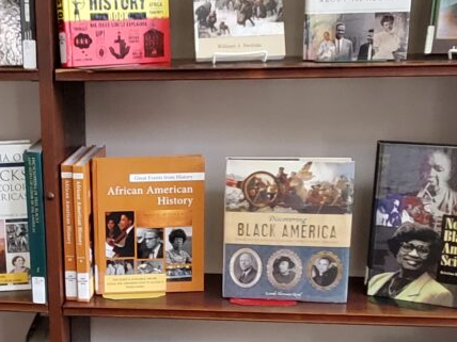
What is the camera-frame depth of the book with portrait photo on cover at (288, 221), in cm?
127.6
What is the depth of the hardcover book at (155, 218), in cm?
130.8
